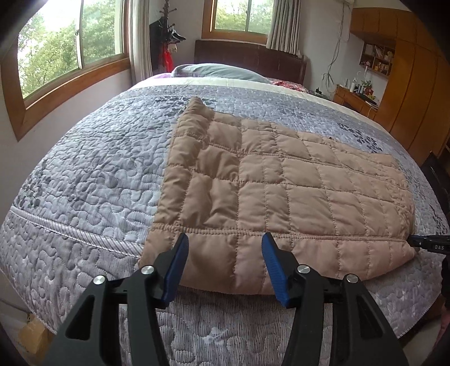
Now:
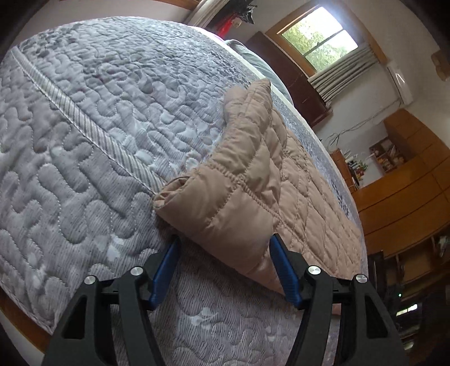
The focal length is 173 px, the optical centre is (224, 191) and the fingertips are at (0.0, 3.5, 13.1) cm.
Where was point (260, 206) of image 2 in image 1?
[207, 235]
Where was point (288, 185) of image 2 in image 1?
[248, 187]
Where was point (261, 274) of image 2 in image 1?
[243, 289]
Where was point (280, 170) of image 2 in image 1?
[233, 179]
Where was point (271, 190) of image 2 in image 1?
[217, 213]
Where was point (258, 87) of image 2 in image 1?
[183, 118]
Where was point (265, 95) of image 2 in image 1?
[189, 122]
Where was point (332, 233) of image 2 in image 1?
[340, 194]
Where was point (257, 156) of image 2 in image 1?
[188, 194]
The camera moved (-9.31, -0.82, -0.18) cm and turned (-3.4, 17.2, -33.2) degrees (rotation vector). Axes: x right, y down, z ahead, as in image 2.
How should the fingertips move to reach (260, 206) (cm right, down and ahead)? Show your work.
Match in image 1: (207, 235)
Lens distortion: small
Without the rotation = (207, 235) rotated by (3.4, -17.2, 33.2) degrees = (134, 195)
Disparity in x = 134 − 260 = -126 px
Pixels from centre = 134 − 224 = -90 px
Depth = (focal length × move right − pixels from centre × move ahead) / disparity = (173 × (-9.31) − (-90) × (-0.18)) / (-126) = (-1610.63 − 16.2) / (-126) = -1626.83 / (-126) = 12.9 cm
Right of the camera = (x − centre x) × depth / focal length = (260 − 224) × 12.9 / 173 = 2.7 cm
Down from the camera = (y − centre y) × depth / focal length = (206 − 191) × 12.9 / 173 = 1.1 cm
Offset = (right, down, depth) − fingertips = (2.7, 1.1, 12.9) − (0.0, 3.5, 13.1) = (2.7, -2.4, -0.2) cm
If I closed now, would that point be between the fingertips? no
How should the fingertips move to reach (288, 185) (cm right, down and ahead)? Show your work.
Match in image 1: (248, 187)
Lens distortion: small
Without the rotation = (248, 187) rotated by (3.4, -17.2, 33.2) degrees = (200, 176)
Disparity in x = 200 − 288 = -88 px
Pixels from centre = 200 − 224 = -24 px
Depth = (focal length × move right − pixels from centre × move ahead) / disparity = (173 × (-9.31) − (-24) × (-0.18)) / (-88) = (-1610.63 − 4.32) / (-88) = -1614.95 / (-88) = 18.4 cm
Right of the camera ≈ 7.1 cm
Down from the camera ≈ -0.7 cm
Offset = (right, down, depth) − fingertips = (7.1, -0.7, 18.4) − (0.0, 3.5, 13.1) = (7.1, -4.2, 5.3) cm
If I closed now, would that point be between the fingertips? no
